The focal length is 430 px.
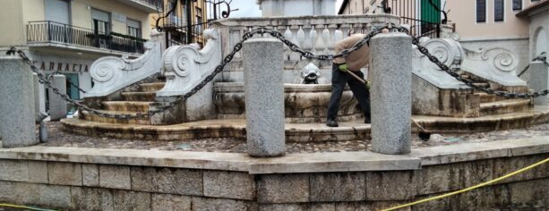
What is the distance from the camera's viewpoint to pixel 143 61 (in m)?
9.76

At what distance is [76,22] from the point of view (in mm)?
24856

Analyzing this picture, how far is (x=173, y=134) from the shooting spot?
19.5 feet

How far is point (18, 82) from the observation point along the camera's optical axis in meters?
5.24

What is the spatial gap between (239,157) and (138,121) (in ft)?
9.56

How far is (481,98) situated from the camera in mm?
8183

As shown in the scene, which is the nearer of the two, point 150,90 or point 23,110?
point 23,110

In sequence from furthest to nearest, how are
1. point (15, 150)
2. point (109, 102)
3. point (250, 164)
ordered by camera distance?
point (109, 102) → point (15, 150) → point (250, 164)

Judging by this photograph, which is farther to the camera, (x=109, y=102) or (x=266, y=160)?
(x=109, y=102)

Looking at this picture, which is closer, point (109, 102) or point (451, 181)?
point (451, 181)

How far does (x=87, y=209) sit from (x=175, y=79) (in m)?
2.47

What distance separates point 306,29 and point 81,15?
71.6 ft

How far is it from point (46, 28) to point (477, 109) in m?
21.7

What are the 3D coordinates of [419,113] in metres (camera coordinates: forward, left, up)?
(7.00, -2.34, -0.12)

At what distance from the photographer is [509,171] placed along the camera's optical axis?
14.7 feet

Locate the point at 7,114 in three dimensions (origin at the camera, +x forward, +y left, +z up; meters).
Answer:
(5.27, 3.23, -0.11)

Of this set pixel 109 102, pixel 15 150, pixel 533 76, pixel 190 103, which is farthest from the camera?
pixel 533 76

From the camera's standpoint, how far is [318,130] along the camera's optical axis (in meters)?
5.56

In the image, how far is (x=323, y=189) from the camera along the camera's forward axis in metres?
4.03

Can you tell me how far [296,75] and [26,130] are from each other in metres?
4.14

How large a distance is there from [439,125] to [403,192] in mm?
2433

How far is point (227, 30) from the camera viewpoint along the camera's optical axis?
7508 mm

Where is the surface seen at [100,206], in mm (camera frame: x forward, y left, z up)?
(4697, 1876, -1097)
